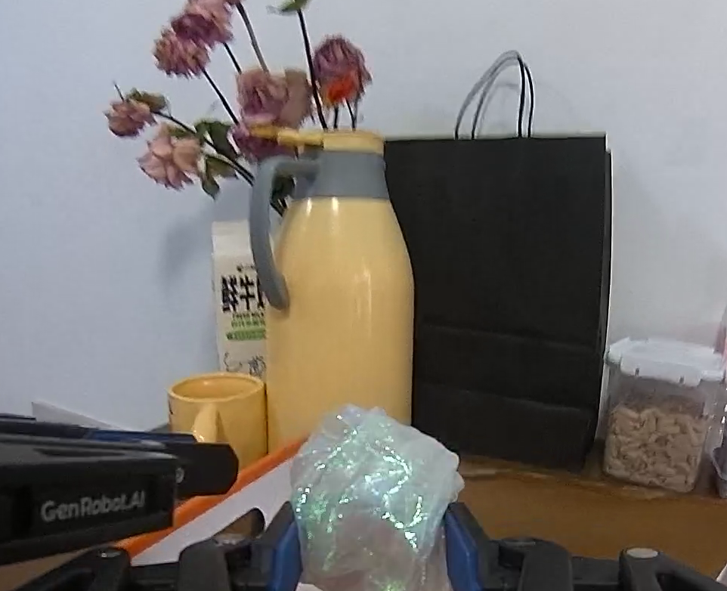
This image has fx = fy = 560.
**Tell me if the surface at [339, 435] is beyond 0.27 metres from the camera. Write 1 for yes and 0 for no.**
0

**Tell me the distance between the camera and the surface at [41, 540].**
0.088 metres

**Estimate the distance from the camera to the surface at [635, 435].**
0.471 metres

